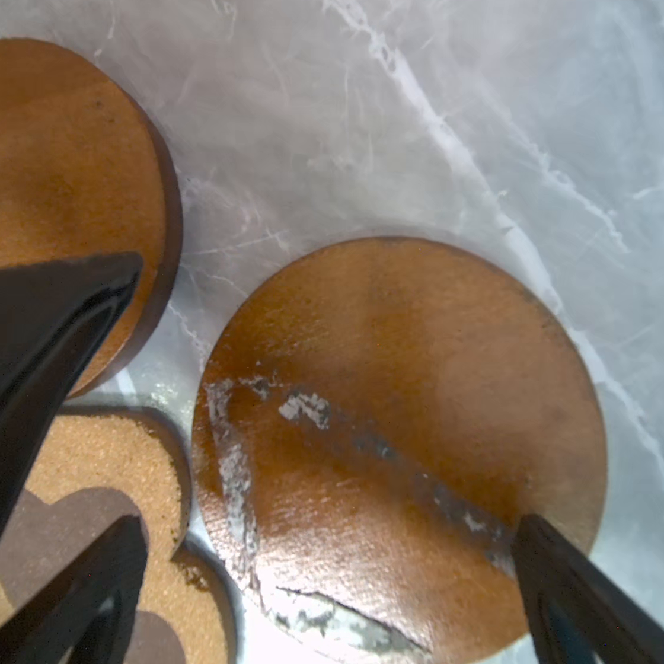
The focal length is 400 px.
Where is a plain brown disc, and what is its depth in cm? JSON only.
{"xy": [398, 416], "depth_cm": 10.6}
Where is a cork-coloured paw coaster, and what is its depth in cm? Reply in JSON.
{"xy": [109, 468], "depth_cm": 12.4}
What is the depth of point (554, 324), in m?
0.100
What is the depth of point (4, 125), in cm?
12.4
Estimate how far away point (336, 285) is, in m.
0.108
